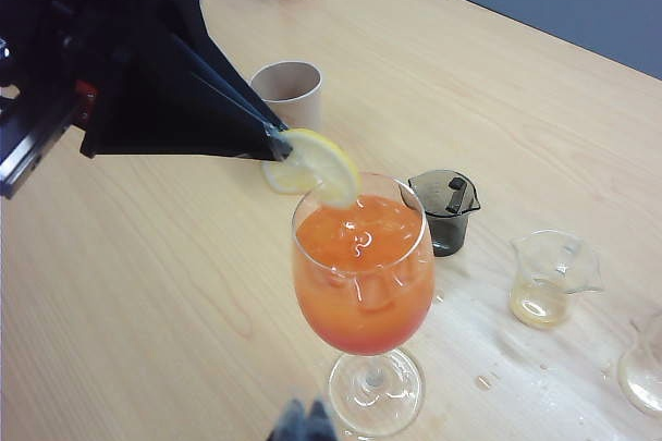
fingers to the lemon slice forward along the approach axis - 6 inches
